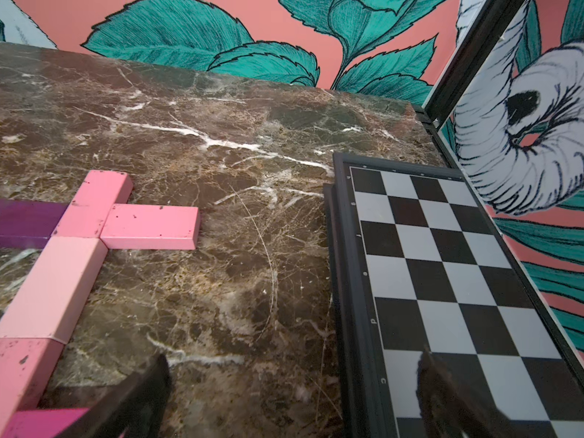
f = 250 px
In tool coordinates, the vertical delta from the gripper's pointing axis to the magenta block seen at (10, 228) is fourteen millimetres up.
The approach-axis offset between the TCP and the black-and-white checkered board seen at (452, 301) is fifty-seven millimetres.
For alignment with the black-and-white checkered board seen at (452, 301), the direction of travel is right.
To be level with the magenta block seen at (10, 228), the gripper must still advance seventy-nine millimetres.
